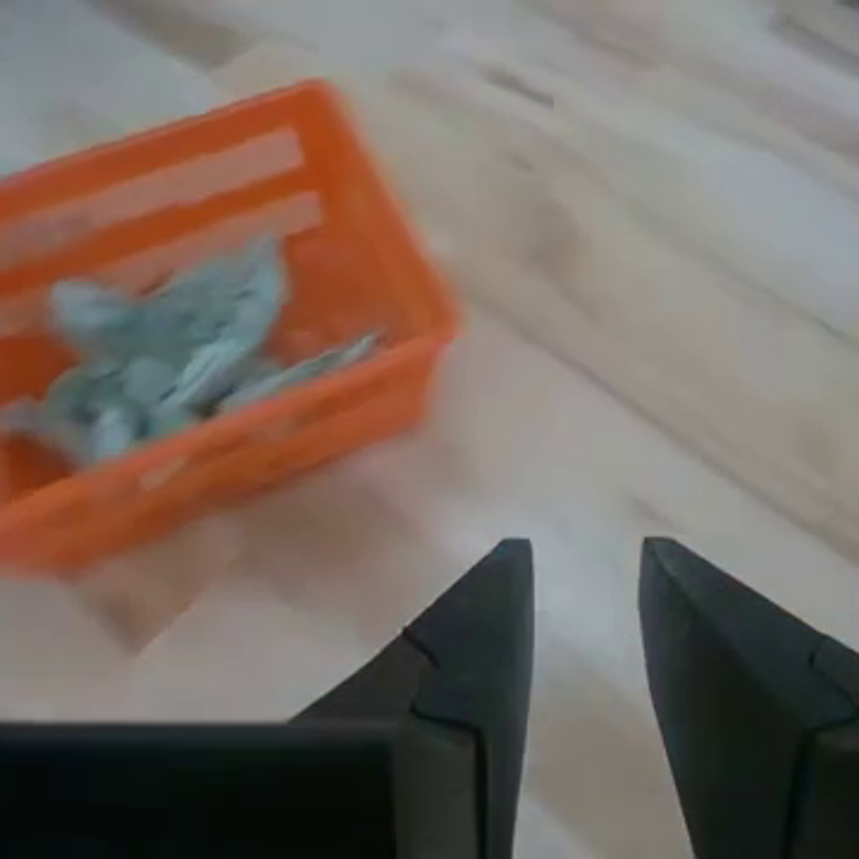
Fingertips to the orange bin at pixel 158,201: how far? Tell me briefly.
That's about 0.214 m.
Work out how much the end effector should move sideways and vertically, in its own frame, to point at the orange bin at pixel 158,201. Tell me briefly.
Shift 0.127 m to the left and 0.039 m up.
